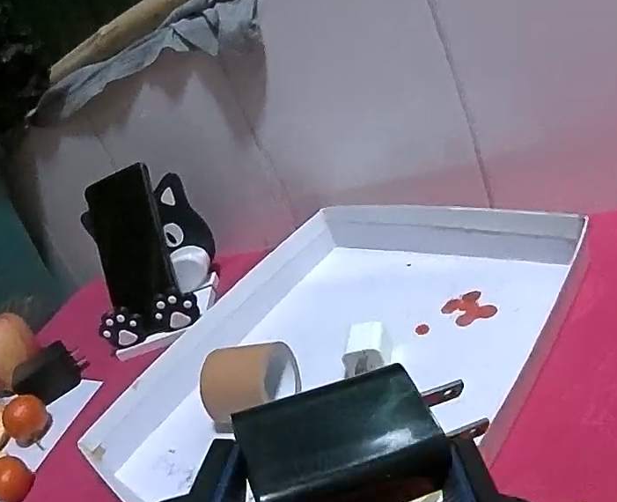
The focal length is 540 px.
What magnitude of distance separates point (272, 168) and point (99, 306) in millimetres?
288

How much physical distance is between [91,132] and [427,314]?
428 millimetres

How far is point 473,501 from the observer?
8.9 cm

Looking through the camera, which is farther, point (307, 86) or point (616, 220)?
point (307, 86)

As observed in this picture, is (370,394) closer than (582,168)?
Yes

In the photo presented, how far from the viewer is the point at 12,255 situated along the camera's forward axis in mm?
631

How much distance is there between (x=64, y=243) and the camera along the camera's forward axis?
71.0 cm

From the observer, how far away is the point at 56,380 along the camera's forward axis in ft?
1.57

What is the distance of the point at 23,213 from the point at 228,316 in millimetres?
460

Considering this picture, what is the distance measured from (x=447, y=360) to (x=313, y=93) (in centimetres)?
25.3

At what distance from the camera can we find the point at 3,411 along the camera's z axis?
1.394ft

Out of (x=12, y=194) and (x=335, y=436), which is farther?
(x=12, y=194)

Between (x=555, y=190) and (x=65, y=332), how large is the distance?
0.56 metres

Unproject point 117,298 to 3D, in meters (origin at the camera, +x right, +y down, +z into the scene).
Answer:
(-0.185, 0.042, 0.500)

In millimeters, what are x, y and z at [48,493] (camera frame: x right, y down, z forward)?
(-212, 187, 367)

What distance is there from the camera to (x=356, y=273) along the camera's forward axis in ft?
1.51

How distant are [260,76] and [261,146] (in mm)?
70

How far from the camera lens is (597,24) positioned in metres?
0.33

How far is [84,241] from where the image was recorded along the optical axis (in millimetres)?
688

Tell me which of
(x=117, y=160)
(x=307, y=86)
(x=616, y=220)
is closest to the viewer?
(x=616, y=220)

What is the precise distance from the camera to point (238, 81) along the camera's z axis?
0.47 meters

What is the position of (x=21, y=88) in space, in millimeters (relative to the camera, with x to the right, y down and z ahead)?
(-347, -203, 571)

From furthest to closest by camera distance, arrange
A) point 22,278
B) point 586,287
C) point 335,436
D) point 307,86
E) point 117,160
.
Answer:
point 22,278 → point 117,160 → point 307,86 → point 586,287 → point 335,436
